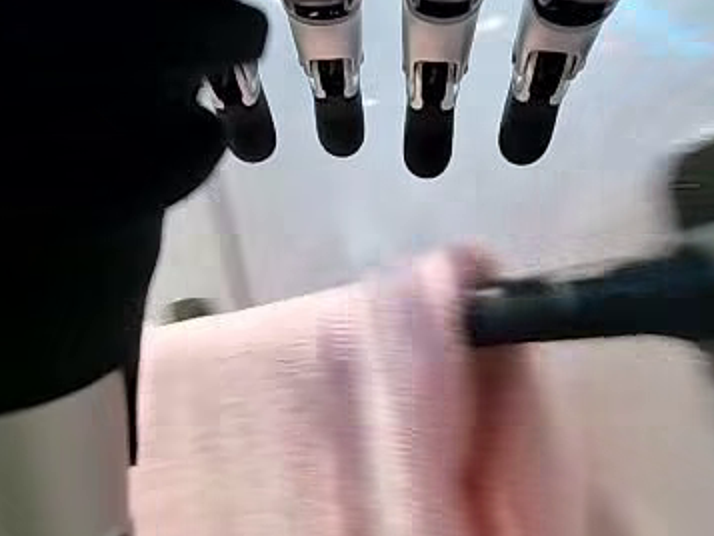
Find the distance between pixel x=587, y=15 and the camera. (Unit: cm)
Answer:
Approximately 12.8 cm.
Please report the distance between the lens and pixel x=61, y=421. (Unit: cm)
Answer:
6.3 cm or so.
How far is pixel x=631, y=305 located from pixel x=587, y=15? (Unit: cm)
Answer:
Best guess: 6.0 cm.
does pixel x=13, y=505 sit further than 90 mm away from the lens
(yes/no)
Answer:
No
